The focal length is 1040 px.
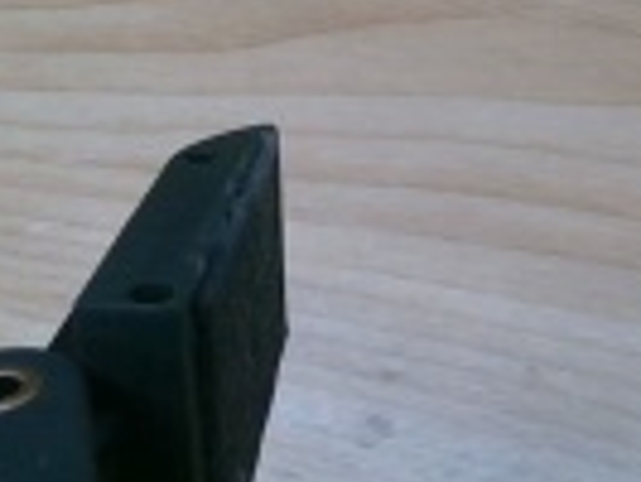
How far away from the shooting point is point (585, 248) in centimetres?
15.5

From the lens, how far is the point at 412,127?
17.6 centimetres

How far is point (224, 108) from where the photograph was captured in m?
0.18

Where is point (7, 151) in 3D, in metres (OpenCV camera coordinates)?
(-0.054, -0.016, 0.186)

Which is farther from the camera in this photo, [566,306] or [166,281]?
[566,306]

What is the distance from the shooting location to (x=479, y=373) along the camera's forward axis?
5.70 inches

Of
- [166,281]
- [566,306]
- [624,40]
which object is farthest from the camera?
[624,40]

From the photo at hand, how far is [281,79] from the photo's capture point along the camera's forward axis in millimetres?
188

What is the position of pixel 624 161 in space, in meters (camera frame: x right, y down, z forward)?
(0.049, -0.013, 0.165)

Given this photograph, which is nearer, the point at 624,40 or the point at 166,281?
the point at 166,281

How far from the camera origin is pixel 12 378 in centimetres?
7.1

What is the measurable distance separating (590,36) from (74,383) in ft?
0.46

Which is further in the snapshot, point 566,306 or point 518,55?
point 518,55

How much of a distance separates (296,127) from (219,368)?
0.353 feet

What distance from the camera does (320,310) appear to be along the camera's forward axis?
0.15m

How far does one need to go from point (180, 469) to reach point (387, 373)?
7.5 cm

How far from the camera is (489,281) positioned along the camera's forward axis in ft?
0.51

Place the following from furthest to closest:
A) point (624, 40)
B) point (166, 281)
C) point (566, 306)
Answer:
point (624, 40), point (566, 306), point (166, 281)

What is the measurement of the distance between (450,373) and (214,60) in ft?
0.26

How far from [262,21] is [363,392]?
8.4 centimetres

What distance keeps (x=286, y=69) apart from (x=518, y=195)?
5.2 centimetres

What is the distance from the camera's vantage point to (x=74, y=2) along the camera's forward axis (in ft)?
0.69

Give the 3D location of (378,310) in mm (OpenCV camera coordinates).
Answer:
(9, 10, 154)
